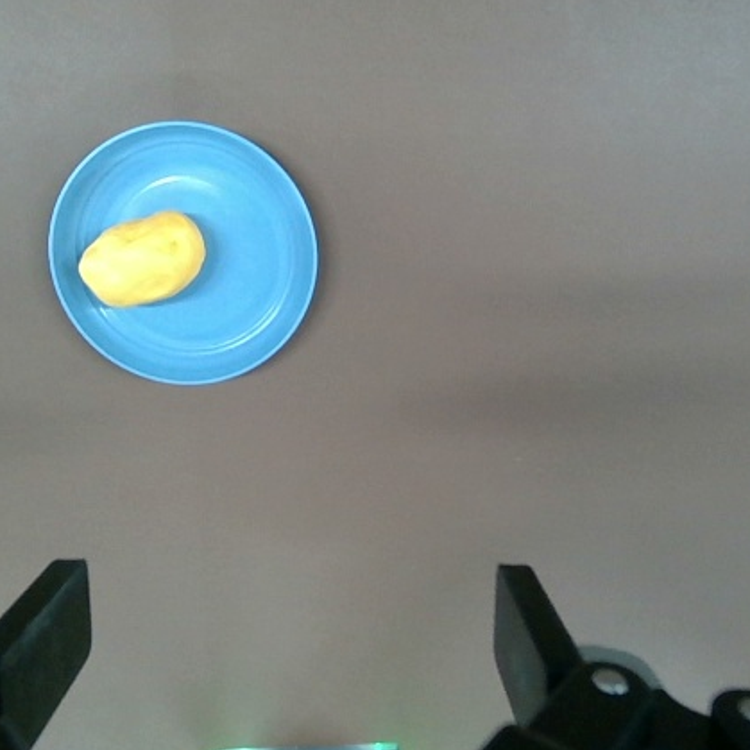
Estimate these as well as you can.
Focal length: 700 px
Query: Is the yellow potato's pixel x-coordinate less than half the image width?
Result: yes
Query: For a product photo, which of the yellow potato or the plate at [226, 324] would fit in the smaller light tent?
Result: the yellow potato
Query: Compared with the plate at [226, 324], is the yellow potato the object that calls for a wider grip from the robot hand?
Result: no
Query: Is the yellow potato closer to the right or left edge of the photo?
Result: left
